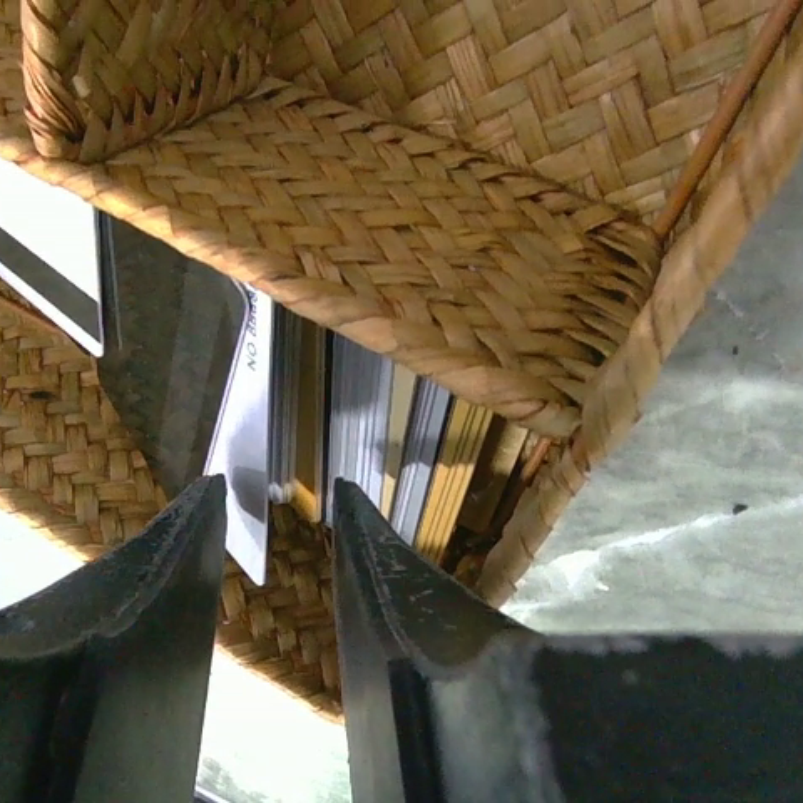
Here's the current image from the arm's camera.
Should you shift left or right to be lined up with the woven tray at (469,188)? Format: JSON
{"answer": "right"}
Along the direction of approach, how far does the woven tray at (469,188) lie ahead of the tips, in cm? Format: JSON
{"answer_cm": 2.8}
